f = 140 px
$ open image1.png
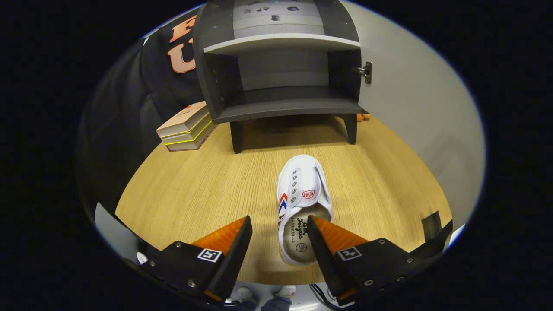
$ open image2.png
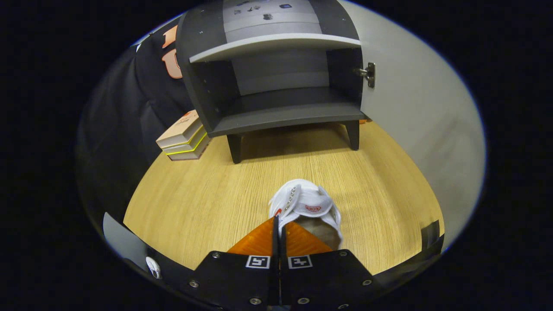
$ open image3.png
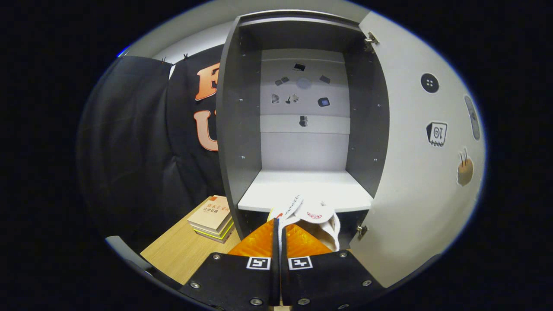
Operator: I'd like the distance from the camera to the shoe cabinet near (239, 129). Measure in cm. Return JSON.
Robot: {"answer_cm": 34.2}
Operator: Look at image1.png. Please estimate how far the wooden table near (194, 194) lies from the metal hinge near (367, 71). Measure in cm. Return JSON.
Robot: {"answer_cm": 47.7}
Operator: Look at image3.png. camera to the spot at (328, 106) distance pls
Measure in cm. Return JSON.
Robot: {"answer_cm": 49.5}
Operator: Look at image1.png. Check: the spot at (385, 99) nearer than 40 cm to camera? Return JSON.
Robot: {"answer": true}
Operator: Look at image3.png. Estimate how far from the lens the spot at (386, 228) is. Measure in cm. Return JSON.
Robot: {"answer_cm": 19.3}
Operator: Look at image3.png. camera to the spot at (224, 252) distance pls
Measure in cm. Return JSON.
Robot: {"answer_cm": 41.8}
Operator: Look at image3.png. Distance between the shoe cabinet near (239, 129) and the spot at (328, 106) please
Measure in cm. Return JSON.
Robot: {"answer_cm": 36.7}
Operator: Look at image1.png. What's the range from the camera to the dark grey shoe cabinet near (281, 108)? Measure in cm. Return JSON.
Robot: {"answer_cm": 26.4}
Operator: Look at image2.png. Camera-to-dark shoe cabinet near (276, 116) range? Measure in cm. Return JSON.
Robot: {"answer_cm": 26.1}
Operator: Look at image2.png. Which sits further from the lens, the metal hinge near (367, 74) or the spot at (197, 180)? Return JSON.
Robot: {"answer": "spot at (197, 180)"}
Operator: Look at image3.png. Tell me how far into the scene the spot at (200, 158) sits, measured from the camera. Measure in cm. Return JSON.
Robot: {"answer_cm": 89.8}
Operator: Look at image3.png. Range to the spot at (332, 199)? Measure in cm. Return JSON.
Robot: {"answer_cm": 32.7}
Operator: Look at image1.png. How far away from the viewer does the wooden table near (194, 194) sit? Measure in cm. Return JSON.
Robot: {"answer_cm": 26.5}
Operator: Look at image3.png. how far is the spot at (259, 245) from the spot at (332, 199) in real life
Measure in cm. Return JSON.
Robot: {"answer_cm": 28.0}
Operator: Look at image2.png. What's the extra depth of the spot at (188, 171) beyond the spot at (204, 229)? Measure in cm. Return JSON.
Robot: {"answer_cm": 14.8}
